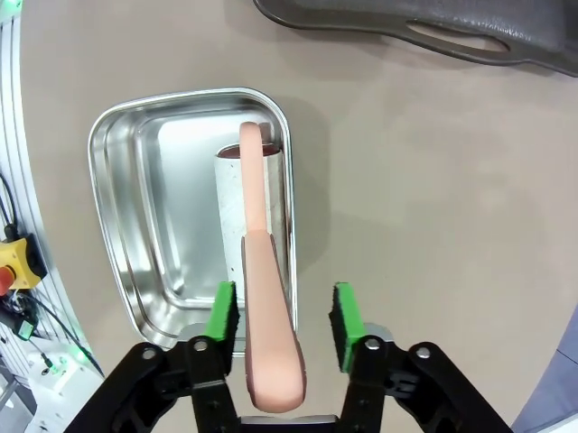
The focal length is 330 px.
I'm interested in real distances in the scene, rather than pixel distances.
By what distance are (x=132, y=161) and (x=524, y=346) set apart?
45.2 centimetres

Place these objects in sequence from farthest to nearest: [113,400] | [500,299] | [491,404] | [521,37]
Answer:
1. [491,404]
2. [500,299]
3. [521,37]
4. [113,400]

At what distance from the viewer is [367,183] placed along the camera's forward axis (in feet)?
0.778

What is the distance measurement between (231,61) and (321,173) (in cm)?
10.3

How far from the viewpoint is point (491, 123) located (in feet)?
0.708

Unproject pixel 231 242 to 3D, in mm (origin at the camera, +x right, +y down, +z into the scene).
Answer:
(-38, 13, 208)

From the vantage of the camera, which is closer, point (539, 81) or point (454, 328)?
point (539, 81)

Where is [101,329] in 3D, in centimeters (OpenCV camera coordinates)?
(-20.2, 11.5, 29.6)

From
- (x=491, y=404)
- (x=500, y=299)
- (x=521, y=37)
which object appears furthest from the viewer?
(x=491, y=404)

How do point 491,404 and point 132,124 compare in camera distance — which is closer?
point 132,124

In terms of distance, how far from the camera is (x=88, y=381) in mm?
500

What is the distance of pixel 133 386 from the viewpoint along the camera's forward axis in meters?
0.080

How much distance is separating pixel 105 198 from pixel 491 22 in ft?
1.012

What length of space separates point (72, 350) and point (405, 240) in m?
0.619

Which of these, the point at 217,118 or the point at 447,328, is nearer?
the point at 217,118

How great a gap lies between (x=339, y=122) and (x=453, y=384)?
185mm

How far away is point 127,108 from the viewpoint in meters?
0.166

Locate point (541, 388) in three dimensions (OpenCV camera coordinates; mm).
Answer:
(1488, 984, 1336)

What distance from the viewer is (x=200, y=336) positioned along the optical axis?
0.102 metres

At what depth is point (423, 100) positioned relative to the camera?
21.3 cm

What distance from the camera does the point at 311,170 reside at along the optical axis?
235 mm

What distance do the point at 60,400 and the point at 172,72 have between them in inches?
23.22

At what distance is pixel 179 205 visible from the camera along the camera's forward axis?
24.4 cm
